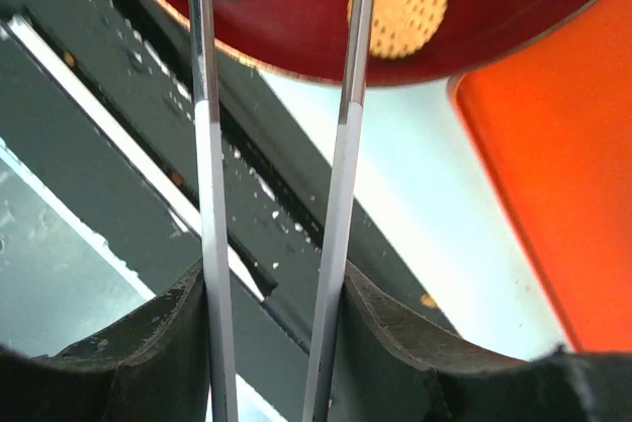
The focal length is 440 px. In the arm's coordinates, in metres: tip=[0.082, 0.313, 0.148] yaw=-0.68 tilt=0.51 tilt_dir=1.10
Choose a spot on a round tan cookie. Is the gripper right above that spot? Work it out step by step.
Round tan cookie: at (410, 2)
Going straight down, the gripper lands at: (301, 159)
Error right in the image ≈ 0.054 m
Error up in the image ≈ 0.087 m
Image right, in the arm's axes = (cos(yaw), sin(yaw)) = (cos(-0.68), sin(-0.68)) = (0.778, -0.629)
Image up, in the arm's axes = (-sin(yaw), cos(yaw)) = (0.629, 0.778)
Move = error right × image right + error up × image up = 0.054 × (0.778, -0.629) + 0.087 × (0.629, 0.778) = (0.097, 0.034) m
New position = tip + move = (0.082, 0.313) + (0.097, 0.034) = (0.179, 0.347) m
Length of the move = √(0.097² + 0.034²) = 0.103 m
Lined up (within 0.02 m)? 0.103 ≥ 0.02, so no
